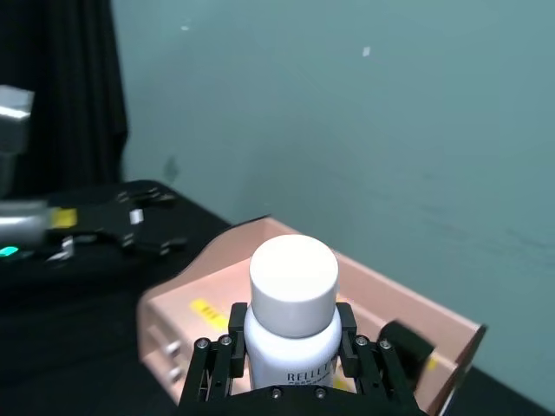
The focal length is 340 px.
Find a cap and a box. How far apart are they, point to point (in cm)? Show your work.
Cap: pixel (293, 268), depth ≈ 13.1 cm
Box: pixel (186, 309), depth ≈ 35.5 cm
Difference in the image plane ≈ 13.0 cm
Depth difference = 35.5 − 13.1 = 22.4 cm
Distance = √(difference in the image plane² + depth difference²) = √(13.0² + 22.4²) = 25.9 cm
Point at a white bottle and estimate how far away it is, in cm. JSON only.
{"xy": [291, 321], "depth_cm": 12.5}
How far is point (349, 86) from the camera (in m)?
0.49
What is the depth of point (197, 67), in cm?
71.4
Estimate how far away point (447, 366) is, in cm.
27.2
